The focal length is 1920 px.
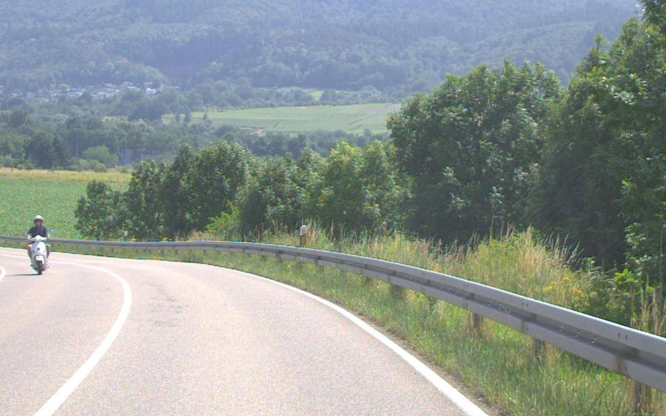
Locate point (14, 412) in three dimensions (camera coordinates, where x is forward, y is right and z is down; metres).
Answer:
(14.38, -2.40, 1.53)

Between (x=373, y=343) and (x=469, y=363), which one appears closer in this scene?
(x=469, y=363)

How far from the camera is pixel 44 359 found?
20.0 metres

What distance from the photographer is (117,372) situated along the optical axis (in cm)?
1797

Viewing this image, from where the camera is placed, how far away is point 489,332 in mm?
19910

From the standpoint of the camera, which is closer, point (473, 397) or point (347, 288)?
point (473, 397)

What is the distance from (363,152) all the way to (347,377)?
4798 cm

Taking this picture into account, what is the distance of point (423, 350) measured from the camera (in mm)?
20140

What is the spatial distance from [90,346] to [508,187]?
1022 inches

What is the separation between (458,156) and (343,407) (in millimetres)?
33158

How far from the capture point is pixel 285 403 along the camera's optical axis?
14.8 metres

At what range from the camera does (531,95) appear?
48.2 m

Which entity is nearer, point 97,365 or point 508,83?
point 97,365

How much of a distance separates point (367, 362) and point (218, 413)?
4.64 meters

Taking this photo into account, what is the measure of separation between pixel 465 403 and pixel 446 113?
34304 millimetres

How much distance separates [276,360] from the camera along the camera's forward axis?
1904 cm

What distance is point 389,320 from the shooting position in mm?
25472

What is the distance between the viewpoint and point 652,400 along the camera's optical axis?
12.1 m

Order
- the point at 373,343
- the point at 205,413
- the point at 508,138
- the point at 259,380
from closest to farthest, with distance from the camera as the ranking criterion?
1. the point at 205,413
2. the point at 259,380
3. the point at 373,343
4. the point at 508,138

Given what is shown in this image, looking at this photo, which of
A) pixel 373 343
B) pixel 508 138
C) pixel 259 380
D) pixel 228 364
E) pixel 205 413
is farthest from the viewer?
pixel 508 138

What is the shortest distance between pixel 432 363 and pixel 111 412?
15.7 feet

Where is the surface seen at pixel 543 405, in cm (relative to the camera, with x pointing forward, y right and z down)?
(1329, 146, 136)

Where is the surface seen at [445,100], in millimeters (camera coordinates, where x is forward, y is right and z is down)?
(48514, 2835, -2680)
